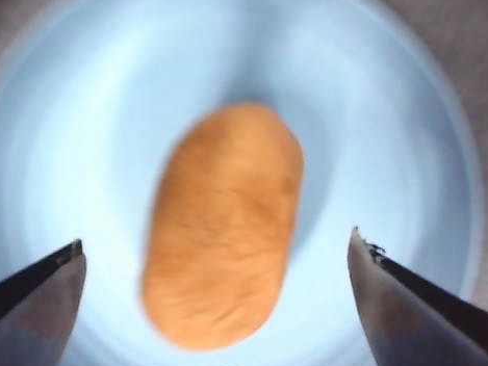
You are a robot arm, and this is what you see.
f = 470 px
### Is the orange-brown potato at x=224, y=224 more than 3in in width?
nope

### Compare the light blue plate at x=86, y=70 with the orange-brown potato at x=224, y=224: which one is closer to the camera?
It looks like the orange-brown potato is nearer.

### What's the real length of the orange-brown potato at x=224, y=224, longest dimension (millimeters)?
My estimate is 87mm.

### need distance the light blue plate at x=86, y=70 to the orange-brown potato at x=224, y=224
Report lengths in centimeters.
About 9.2cm apart.

